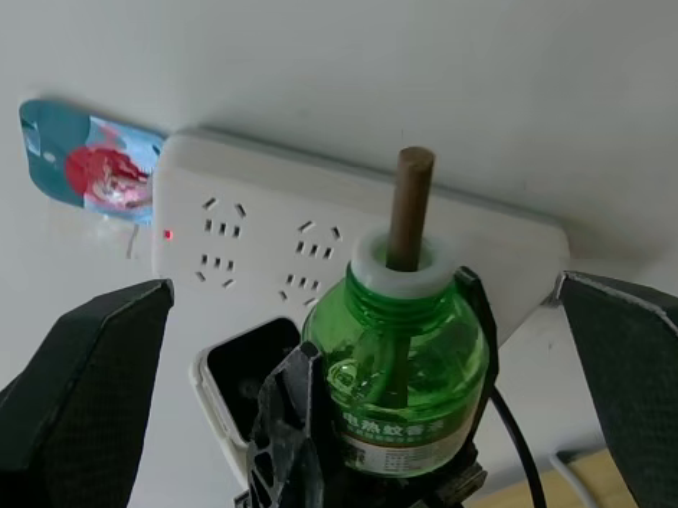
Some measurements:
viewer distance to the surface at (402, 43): 7.8 in
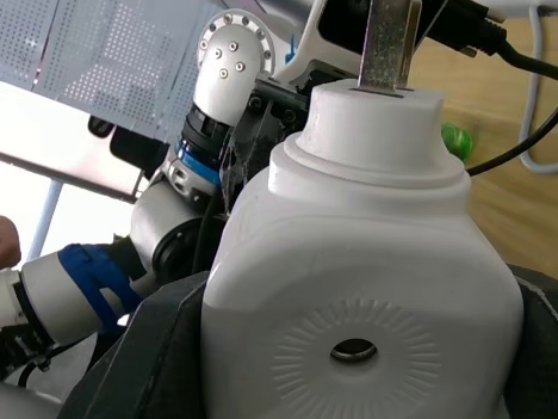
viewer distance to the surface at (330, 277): 2.9 in
